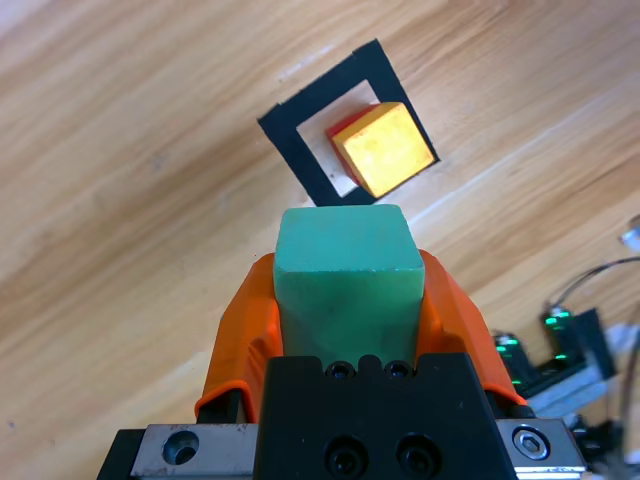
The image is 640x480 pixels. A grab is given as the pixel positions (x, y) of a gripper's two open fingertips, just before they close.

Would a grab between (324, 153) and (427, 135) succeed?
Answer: Yes

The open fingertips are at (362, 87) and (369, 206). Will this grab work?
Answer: Yes

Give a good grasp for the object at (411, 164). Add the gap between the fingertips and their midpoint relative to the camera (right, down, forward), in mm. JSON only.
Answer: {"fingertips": [[332, 176], [418, 119]], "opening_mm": 64, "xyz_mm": [36, -60, 250]}

